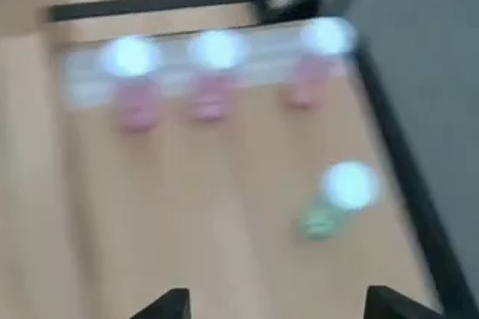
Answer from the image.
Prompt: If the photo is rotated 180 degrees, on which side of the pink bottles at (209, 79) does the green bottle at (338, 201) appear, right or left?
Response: left

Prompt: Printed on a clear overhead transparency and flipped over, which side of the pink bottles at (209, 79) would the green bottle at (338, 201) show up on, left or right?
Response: left

